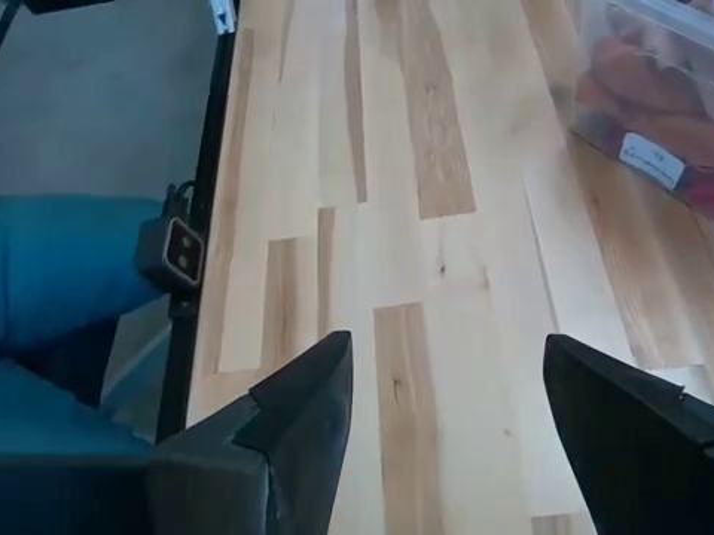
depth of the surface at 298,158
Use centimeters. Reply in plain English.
Roughly 46.0 cm from the viewpoint.
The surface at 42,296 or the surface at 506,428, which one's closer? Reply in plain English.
The surface at 506,428 is closest.
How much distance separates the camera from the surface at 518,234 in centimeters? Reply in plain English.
Somewhere near 37.2 cm.
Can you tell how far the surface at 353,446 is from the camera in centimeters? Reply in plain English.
Depth: 32.4 cm.
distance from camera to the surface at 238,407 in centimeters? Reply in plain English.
About 7.1 cm from the camera.
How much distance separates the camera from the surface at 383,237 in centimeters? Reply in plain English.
It's roughly 39.9 cm from the lens.
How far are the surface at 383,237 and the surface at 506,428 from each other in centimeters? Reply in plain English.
Just about 17.7 cm.
